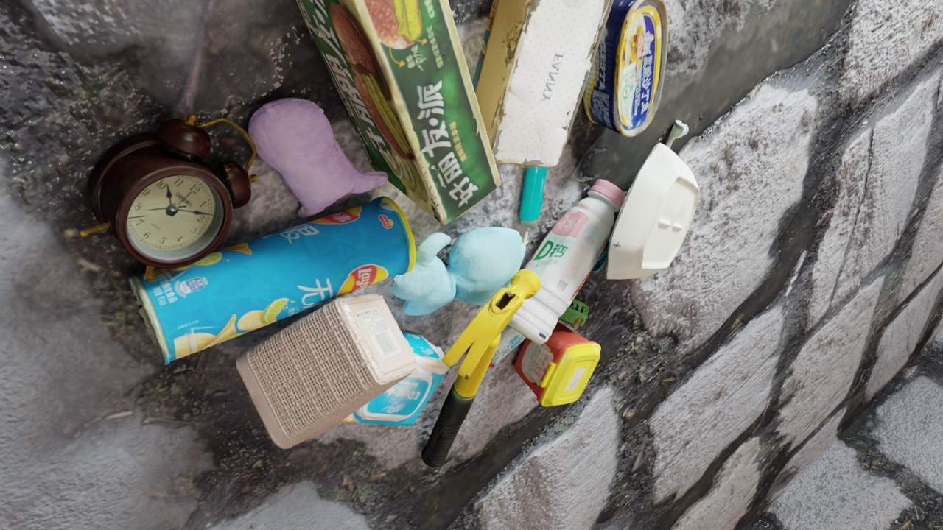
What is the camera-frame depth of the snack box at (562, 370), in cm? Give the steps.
Edge pixels: (578, 333), (540, 404)
Physical size across the view ~ 10.2 cm
Apparent size = sqrt((578 - 540)**2 + (404 - 333)**2) = 81 px
Focal length ~ 680 px
Distance from the camera = focal length * physical size / apparent size = 680 * 10.2 / 81 = 85.6 cm
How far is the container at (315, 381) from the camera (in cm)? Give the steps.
Edge pixels: (255, 408), (399, 327)
Physical size across the view ~ 14.0 cm
Apparent size = sqrt((399 - 255)**2 + (408 - 327)**2) = 165 px
Distance from the camera = focal length * physical size / apparent size = 680 * 14.0 / 165 = 57.7 cm
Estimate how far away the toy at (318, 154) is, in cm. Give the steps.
Edge pixels: (273, 100), (341, 198)
Physical size across the view ~ 9.1 cm
Apparent size = sqrt((341 - 273)**2 + (198 - 100)**2) = 119 px
Distance from the camera = focal length * physical size / apparent size = 680 * 9.1 / 119 = 52.0 cm
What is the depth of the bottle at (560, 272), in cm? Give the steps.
Edge pixels: (611, 182), (516, 331)
Physical size across the view ~ 20.1 cm
Apparent size = sqrt((611 - 516)**2 + (331 - 182)**2) = 177 px
Distance from the camera = focal length * physical size / apparent size = 680 * 20.1 / 177 = 77.2 cm
